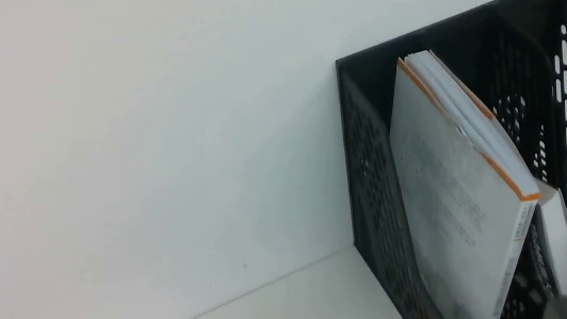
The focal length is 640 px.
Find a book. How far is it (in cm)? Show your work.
Location: (470, 192)
Edge pixels: (438, 60), (499, 318)
Size in pixels = sqrt((499 - 438)^2 + (318 - 60)^2) = 265 px
True size ≈ 23.4 cm
Distance from the camera = focal length * true size / size in pixels = 640 * 23.4 / 265 = 56.5 cm
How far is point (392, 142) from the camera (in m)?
0.642
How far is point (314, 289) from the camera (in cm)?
73.7
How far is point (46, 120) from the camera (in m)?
0.493
